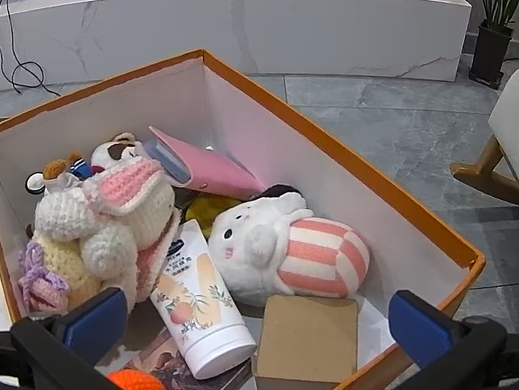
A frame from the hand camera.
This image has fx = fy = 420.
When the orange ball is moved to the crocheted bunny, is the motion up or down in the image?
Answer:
up
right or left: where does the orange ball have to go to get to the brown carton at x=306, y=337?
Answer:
right
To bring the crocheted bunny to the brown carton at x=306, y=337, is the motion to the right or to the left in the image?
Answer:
right
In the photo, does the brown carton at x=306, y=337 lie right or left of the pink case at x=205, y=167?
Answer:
right
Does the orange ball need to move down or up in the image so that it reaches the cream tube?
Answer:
up
